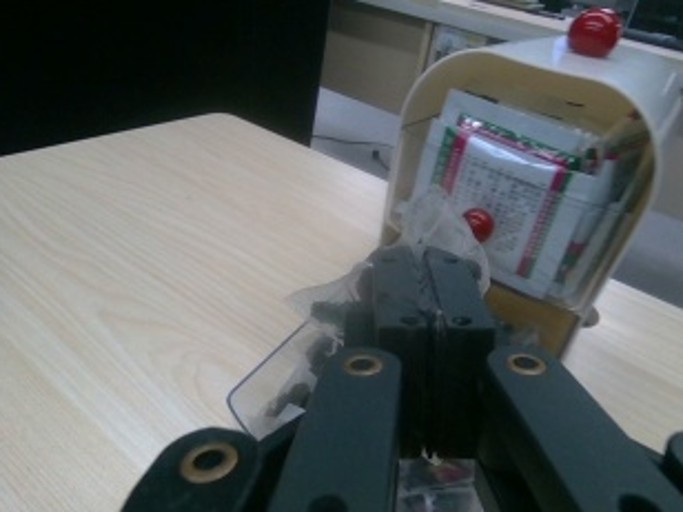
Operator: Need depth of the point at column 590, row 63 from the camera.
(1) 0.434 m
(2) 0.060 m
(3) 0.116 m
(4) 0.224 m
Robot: 4
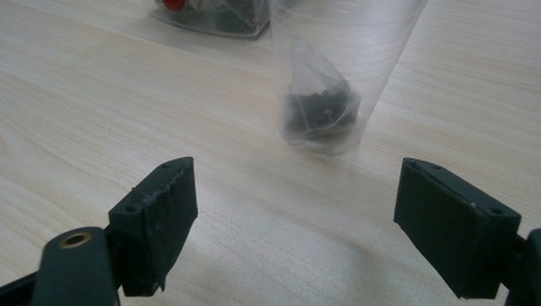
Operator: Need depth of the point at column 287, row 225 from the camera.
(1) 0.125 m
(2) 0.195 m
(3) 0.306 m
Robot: 1
